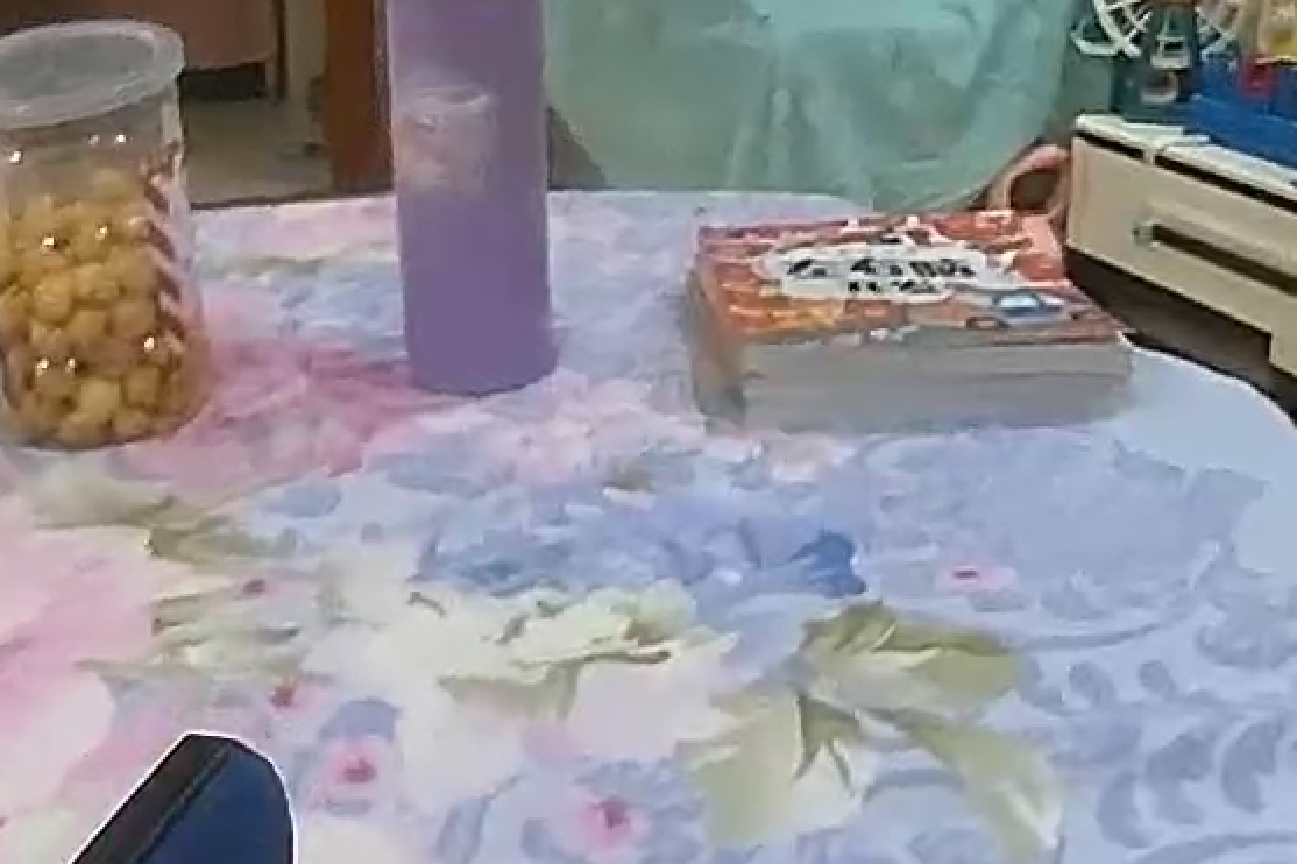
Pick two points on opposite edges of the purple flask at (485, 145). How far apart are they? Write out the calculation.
Actual size ≈ 5.9 cm
Endpoints: (393, 149), (544, 143)
Size in the image = sqrt((544 - 393)^2 + (149 - 143)^2) = 151 px
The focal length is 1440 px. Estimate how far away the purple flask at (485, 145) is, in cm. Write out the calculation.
Distance from the camera = focal length * actual size / size in the image = 1440 * 5.9 / 151 = 56.3 cm
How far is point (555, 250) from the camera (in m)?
0.729
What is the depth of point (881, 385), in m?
0.541
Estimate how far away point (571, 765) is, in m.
0.326
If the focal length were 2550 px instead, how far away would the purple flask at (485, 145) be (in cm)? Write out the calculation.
Distance from the camera = focal length * actual size / size in the image = 2550 * 5.9 / 151 = 99.6 cm
